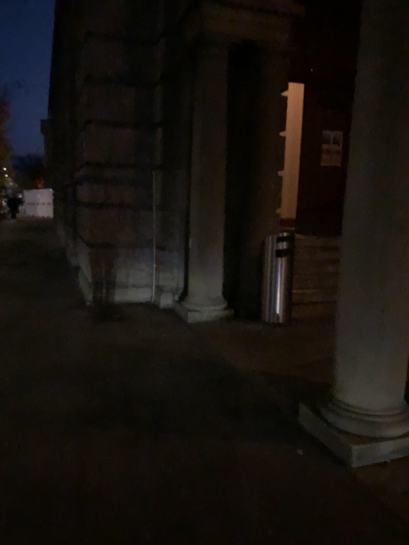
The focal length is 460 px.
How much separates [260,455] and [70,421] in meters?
1.20

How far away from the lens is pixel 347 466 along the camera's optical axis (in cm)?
244

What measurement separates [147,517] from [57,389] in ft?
5.08

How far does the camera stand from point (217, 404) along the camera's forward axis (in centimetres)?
315

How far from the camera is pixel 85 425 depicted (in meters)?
2.83

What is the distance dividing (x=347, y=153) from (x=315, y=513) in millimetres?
1854

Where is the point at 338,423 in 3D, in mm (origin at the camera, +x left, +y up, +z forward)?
(-777, -905, 2631)

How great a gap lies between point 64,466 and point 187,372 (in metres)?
1.46

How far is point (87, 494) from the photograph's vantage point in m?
2.19

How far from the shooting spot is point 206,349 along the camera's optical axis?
14.2 feet

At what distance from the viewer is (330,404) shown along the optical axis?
108 inches

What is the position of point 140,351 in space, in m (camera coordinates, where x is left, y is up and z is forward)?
(0.58, -0.78, 4.22)

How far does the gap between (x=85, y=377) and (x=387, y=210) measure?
252 centimetres

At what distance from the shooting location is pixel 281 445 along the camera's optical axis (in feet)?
8.69

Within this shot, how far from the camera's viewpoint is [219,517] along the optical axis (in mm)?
2053

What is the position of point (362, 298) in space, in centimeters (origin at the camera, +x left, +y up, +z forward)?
(-89, -18, 255)

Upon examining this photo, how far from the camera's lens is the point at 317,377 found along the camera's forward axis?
3695mm
